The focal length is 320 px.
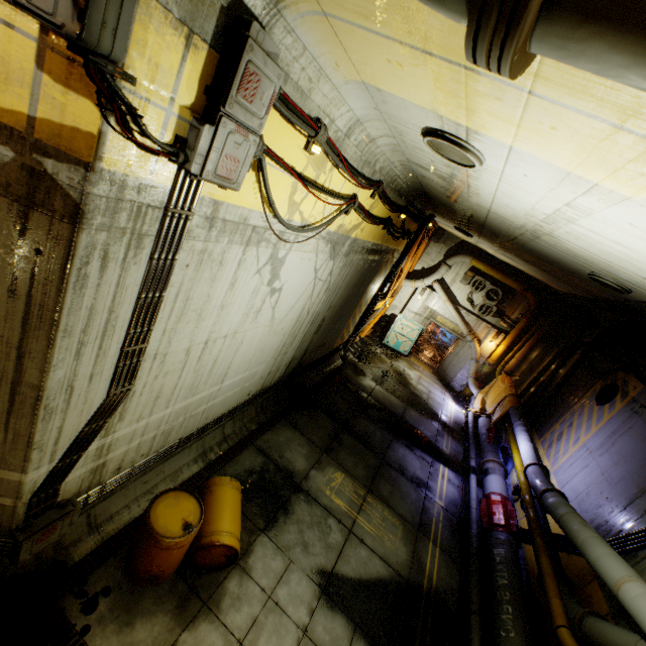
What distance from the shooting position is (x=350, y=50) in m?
3.02

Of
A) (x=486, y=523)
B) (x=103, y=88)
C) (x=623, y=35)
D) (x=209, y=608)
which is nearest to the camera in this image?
(x=623, y=35)

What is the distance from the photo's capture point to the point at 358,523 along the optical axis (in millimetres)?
7492

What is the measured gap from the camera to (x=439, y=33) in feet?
6.86

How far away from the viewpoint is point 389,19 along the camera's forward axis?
2.24m

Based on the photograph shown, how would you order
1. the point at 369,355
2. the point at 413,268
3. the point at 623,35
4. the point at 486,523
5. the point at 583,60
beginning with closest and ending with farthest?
the point at 623,35, the point at 583,60, the point at 486,523, the point at 369,355, the point at 413,268

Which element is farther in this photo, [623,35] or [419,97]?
[419,97]

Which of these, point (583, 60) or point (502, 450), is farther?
point (502, 450)

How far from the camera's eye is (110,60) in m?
1.99

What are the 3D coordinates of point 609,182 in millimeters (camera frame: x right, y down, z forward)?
(2442, -1201, 2756)

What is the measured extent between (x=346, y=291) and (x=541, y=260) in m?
5.68

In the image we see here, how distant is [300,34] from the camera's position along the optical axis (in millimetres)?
2906

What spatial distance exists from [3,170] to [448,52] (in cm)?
318

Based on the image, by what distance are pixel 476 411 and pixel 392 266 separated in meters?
8.41

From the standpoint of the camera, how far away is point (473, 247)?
17344mm

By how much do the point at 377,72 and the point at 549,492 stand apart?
9.32m

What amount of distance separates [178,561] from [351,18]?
6713mm

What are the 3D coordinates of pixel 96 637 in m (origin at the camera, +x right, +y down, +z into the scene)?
(-2.87, 3.99, 4.10)

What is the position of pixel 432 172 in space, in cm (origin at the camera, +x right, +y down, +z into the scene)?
(203, -280, 599)

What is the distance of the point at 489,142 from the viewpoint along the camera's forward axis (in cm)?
332

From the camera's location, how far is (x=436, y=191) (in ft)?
25.3

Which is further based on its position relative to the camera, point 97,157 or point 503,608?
point 503,608

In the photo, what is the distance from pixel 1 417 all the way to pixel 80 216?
2.22 m
